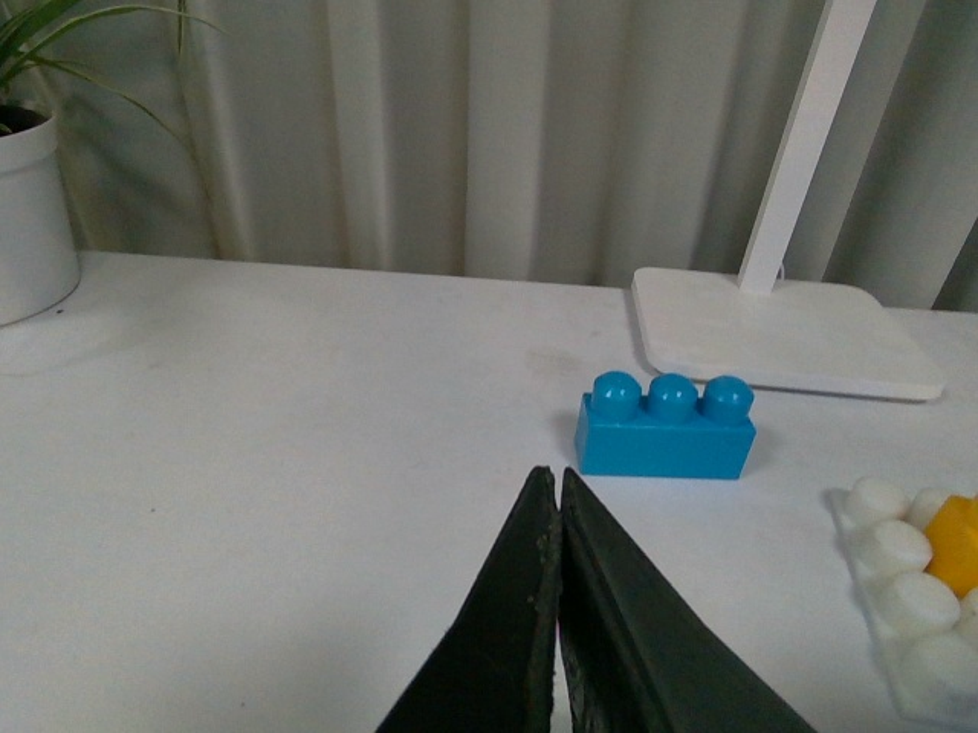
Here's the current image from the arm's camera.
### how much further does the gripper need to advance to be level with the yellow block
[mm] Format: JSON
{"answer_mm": 132}

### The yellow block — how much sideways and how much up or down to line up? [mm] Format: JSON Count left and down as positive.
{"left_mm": -210, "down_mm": 140}

